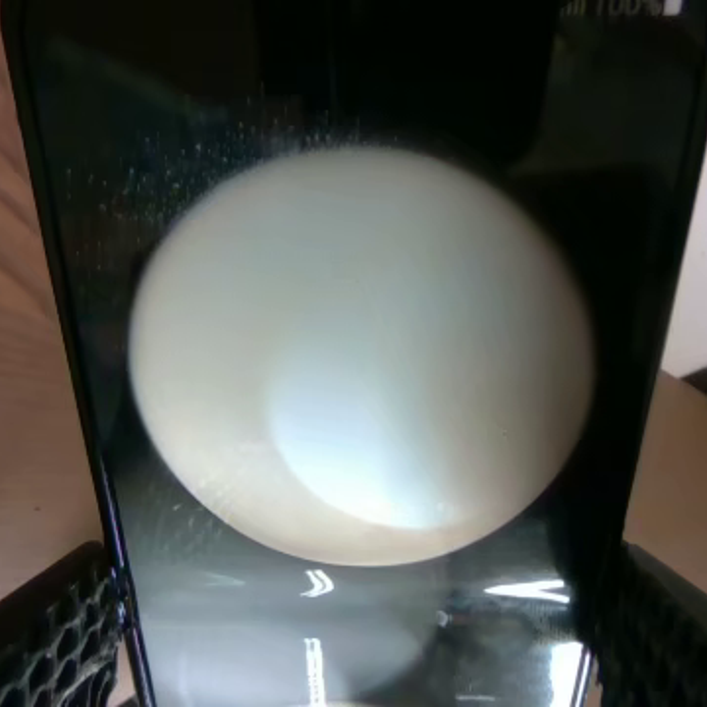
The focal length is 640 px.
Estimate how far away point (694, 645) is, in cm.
6.5
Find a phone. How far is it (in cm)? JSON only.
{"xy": [552, 95], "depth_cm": 6.4}
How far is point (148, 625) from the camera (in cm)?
9.4
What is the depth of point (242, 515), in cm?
8.5
